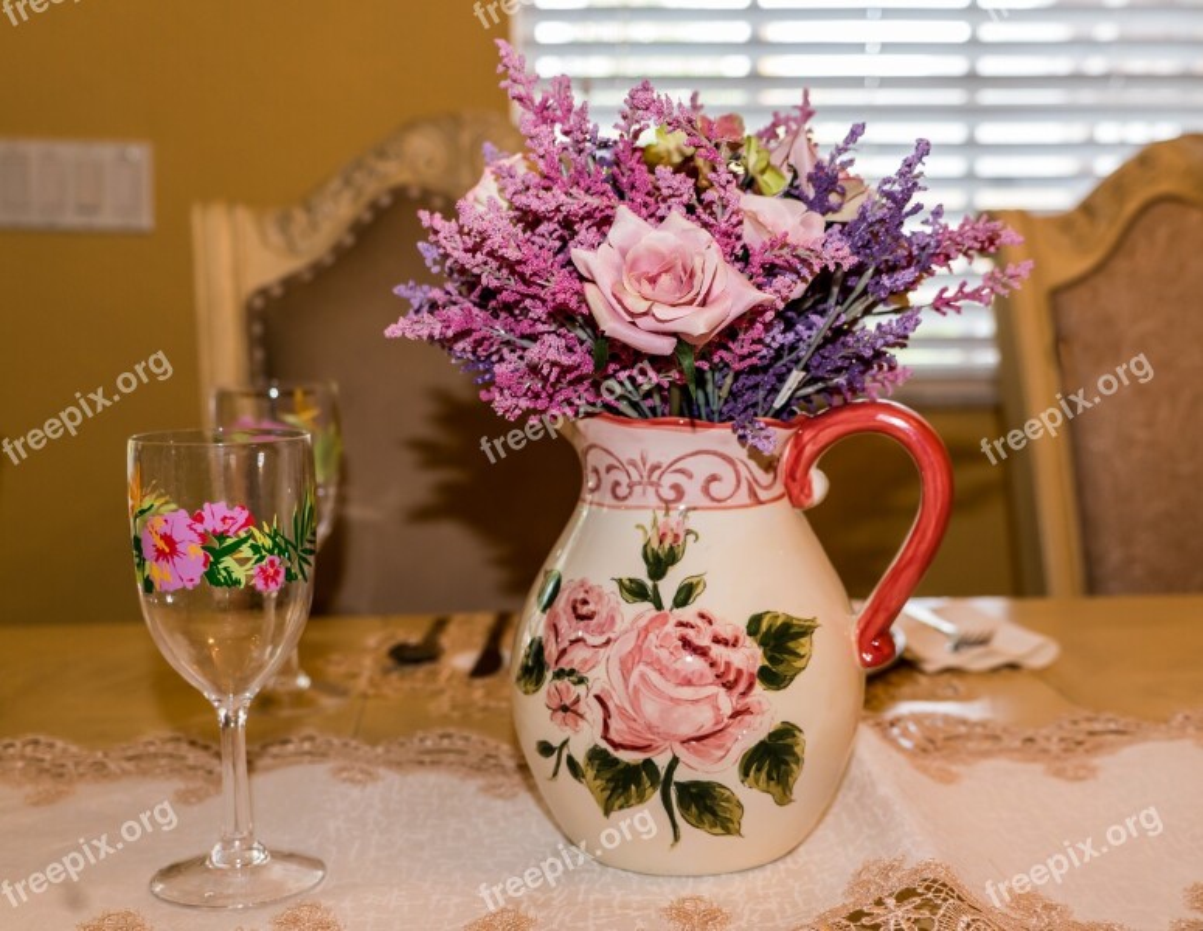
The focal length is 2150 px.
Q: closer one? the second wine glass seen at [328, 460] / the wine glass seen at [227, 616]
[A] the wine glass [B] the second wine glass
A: [A] the wine glass
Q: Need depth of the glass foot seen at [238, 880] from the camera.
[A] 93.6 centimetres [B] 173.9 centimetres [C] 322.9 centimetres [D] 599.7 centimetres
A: [A] 93.6 centimetres
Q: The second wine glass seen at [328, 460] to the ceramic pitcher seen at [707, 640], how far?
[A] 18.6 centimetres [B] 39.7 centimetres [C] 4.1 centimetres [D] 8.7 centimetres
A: [B] 39.7 centimetres
